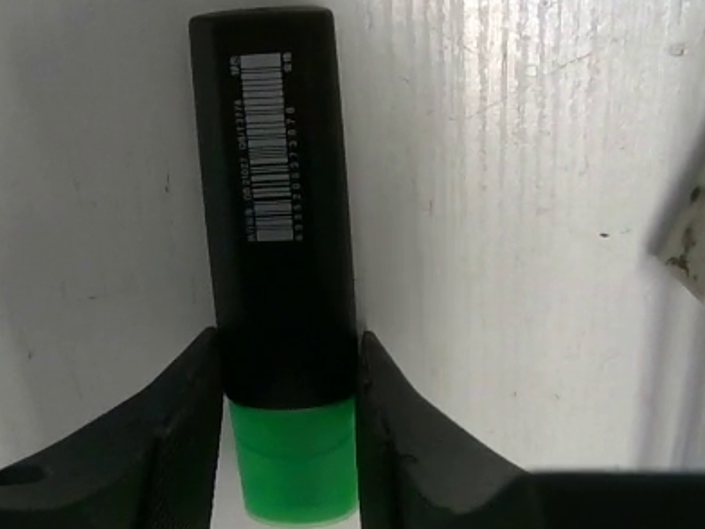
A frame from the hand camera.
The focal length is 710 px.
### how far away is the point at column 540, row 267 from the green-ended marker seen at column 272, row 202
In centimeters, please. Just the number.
5.8

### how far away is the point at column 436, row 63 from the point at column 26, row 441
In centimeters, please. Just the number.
12.2

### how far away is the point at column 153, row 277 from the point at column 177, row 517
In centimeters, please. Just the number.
6.4

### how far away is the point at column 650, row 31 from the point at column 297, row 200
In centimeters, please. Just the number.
6.9

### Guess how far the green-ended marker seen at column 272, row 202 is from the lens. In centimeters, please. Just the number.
12.0

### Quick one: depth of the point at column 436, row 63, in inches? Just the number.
4.9

